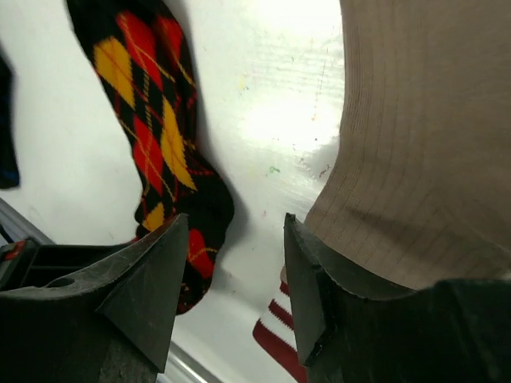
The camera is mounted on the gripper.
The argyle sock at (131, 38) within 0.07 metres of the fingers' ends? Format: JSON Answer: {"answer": false}
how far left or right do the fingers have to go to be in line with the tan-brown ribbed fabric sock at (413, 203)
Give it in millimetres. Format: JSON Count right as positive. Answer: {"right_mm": 75}
